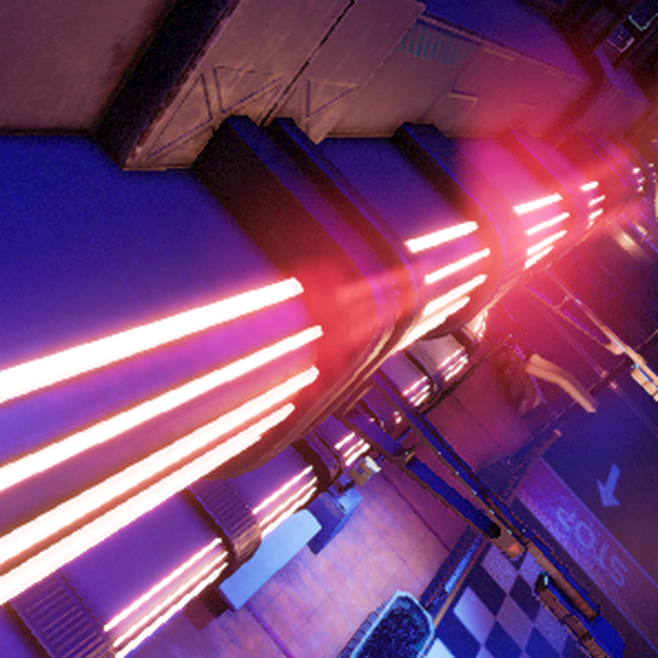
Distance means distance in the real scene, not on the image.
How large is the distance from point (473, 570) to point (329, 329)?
16.2 meters

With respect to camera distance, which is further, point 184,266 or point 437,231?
point 437,231

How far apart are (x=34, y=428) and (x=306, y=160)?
1200 millimetres

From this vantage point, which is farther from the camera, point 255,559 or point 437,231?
point 255,559

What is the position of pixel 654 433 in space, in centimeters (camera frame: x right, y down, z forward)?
(1411, 453, 2911)

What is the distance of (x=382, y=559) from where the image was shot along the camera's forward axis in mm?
15255

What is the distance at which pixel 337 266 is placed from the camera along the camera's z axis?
2.02 metres

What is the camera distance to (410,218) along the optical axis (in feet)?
9.74

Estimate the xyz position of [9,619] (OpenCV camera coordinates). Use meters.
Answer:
(-2.24, 2.08, 6.02)

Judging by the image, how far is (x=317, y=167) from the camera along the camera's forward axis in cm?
224

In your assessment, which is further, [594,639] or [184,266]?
[594,639]

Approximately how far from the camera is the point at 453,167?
136 inches

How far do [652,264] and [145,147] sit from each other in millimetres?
39703

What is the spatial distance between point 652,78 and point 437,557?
1115 centimetres

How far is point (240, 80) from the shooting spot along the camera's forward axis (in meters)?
1.98

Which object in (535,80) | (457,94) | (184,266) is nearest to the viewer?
(184,266)

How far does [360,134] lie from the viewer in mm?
3213

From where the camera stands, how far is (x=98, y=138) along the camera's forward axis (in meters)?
2.02

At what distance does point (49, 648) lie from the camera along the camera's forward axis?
19.4 feet

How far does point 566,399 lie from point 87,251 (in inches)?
1034

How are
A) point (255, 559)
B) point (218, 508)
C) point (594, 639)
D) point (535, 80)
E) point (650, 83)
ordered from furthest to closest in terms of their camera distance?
1. point (255, 559)
2. point (650, 83)
3. point (218, 508)
4. point (594, 639)
5. point (535, 80)

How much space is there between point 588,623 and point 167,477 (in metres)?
4.02

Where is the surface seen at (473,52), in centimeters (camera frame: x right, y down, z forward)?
(71, -136, 330)
